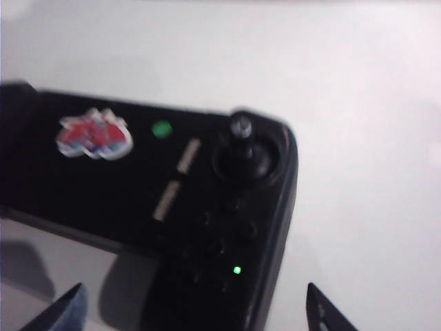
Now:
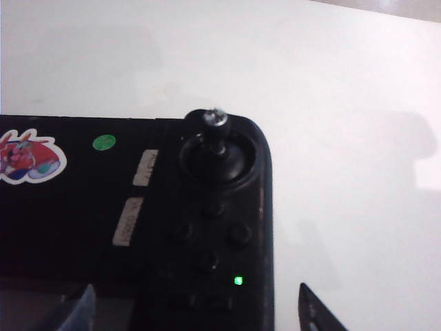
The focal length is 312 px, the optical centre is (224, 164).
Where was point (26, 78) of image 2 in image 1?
hidden
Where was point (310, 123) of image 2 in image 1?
[283, 100]
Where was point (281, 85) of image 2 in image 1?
[256, 73]
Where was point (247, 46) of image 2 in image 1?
[222, 45]
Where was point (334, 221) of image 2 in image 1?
[310, 177]
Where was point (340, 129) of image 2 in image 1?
[310, 102]
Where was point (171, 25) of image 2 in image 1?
[156, 39]
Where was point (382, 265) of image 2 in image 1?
[353, 206]
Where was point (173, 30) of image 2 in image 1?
[157, 43]
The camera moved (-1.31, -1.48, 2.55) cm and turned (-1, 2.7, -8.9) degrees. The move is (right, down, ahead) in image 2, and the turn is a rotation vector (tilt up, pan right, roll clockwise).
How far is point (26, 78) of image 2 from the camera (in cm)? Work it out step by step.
Match in image 1: hidden, so can't triangulate
Depth by eye ≈ 20.7 cm
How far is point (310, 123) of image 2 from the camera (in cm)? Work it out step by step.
Match in image 1: (283, 100)
Lens distortion: small
Corrected for the turn = (283, 100) rotated by (1, -2.7, 8.9) degrees = (278, 104)
Shift in x = 278 - 310 = -32 px
Pixels from centre = 278 - 224 = 54 px
Depth = (focal length * move right - pixels from centre * move ahead) / shift = (312 * (-1.31) - 54 * 2.55) / (-32) = (-408.72 - 137.7) / (-32) = -546.42 / (-32) = 17.1 cm
